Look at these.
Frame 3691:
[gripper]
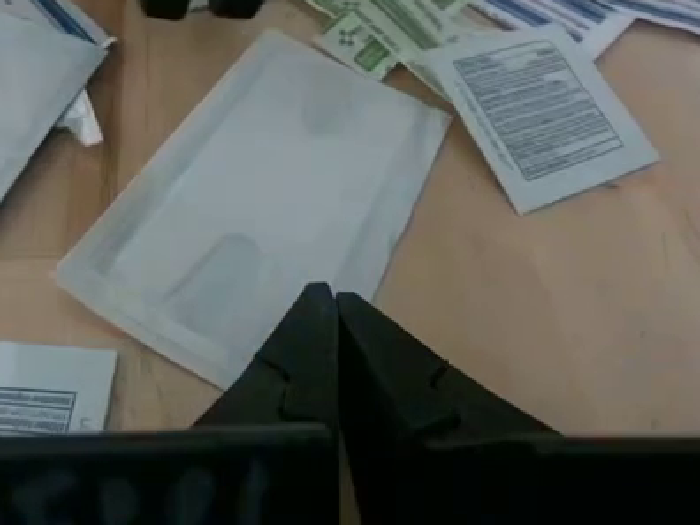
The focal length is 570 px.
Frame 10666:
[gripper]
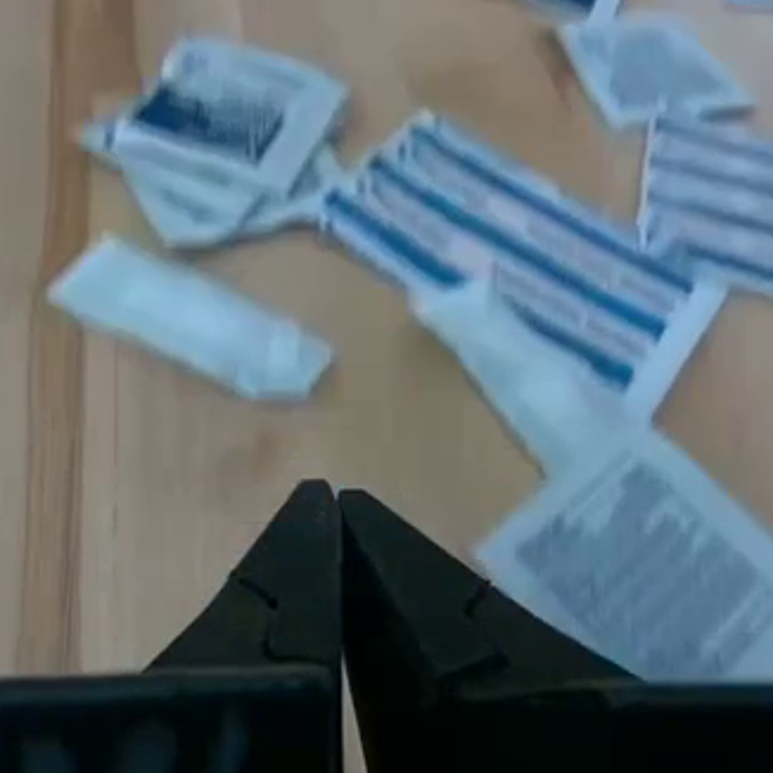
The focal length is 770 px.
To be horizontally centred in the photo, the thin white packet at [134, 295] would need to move right.
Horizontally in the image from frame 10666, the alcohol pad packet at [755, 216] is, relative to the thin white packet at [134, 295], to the right.
